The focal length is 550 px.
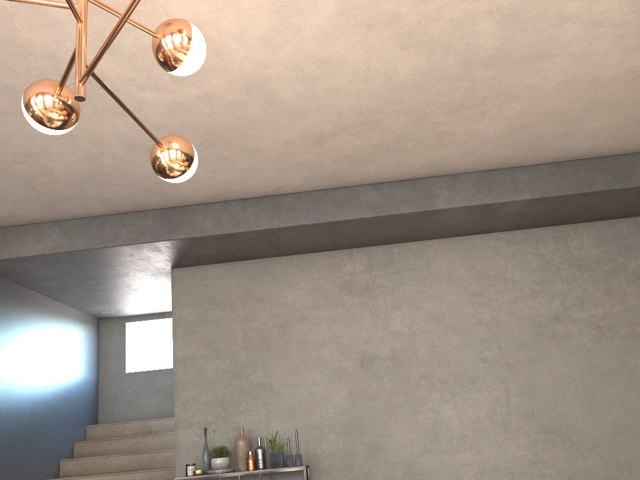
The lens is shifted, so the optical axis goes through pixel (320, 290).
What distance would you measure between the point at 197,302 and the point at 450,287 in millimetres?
2393

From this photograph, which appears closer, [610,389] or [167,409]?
[610,389]

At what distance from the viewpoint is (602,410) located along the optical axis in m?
4.76

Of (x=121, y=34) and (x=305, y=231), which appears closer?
(x=121, y=34)

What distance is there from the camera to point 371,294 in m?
5.18

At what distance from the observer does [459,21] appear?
2890 mm

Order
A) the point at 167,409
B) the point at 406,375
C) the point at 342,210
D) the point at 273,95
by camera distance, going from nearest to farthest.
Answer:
1. the point at 273,95
2. the point at 342,210
3. the point at 406,375
4. the point at 167,409

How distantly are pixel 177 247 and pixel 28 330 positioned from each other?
1928 mm

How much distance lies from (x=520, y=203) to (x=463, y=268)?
0.84 meters

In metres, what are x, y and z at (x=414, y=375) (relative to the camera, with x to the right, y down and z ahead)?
(0.85, 0.77, 4.96)

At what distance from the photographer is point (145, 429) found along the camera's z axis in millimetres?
6386

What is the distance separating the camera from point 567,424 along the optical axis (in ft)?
15.6

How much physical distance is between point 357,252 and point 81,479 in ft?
11.6

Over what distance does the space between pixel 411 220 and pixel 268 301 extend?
1.54m

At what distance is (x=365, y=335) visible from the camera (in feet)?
16.7

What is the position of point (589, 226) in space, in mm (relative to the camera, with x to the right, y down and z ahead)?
(2528, -602, 5186)

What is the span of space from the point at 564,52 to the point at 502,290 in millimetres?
2347

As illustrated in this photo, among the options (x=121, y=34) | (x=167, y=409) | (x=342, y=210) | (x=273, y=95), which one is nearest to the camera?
(x=121, y=34)

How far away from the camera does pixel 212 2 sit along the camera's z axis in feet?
8.59

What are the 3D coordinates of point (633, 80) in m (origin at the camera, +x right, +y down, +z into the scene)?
(2.02, -1.35, 3.55)

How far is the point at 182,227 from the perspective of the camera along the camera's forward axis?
469cm

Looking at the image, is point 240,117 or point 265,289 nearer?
point 240,117

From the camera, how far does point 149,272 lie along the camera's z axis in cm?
545
